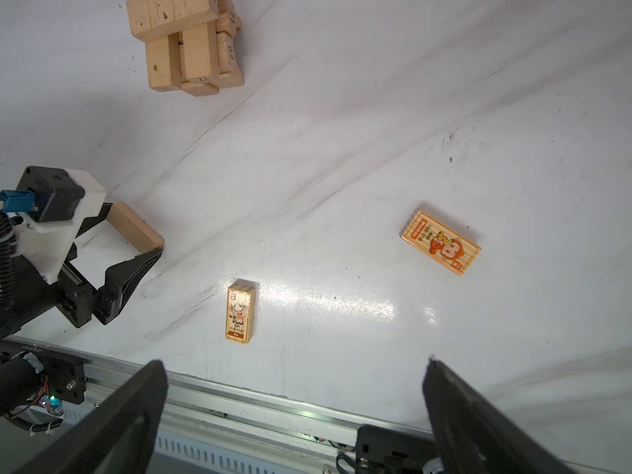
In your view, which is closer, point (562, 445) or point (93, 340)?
point (562, 445)

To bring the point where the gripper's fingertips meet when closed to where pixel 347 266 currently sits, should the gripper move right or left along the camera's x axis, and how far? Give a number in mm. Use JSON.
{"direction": "right", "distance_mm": 40}

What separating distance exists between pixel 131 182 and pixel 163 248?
8.6 centimetres

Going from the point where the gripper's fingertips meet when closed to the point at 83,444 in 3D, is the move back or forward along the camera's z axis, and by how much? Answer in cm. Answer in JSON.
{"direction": "back", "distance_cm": 3.8}

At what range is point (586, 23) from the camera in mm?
211

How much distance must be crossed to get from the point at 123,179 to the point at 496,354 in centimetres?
44.8

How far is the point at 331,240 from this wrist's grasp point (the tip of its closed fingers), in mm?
189

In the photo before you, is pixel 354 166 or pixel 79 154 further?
pixel 79 154

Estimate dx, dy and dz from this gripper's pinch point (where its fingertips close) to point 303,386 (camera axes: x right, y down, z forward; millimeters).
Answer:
(-6, 117, 221)

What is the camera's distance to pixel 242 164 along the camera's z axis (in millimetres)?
280

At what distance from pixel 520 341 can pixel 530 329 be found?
0.51 inches

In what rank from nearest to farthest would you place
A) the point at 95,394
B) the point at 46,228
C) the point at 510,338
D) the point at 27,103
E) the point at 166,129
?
the point at 46,228, the point at 510,338, the point at 166,129, the point at 27,103, the point at 95,394

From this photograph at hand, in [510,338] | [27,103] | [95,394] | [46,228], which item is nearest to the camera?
[46,228]

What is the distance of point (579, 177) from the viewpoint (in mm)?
232

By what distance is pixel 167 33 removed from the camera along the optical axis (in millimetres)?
203

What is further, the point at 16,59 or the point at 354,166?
the point at 16,59

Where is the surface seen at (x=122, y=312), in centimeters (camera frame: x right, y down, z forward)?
(-26.9, 9.8, 35.0)

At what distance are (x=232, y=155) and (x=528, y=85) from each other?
0.270m

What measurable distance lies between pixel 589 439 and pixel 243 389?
34.4 centimetres

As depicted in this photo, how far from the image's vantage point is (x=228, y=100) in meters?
0.269

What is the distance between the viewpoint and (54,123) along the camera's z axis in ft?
1.031

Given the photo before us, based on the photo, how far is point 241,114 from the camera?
0.883 ft

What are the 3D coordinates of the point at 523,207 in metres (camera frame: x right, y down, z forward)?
(0.177, -0.024, 0.242)

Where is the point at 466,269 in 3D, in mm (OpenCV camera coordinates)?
(131, 26, 247)

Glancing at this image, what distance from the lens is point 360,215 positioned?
268mm

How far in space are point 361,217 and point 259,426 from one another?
283 millimetres

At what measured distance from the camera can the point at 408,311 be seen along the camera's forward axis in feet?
0.911
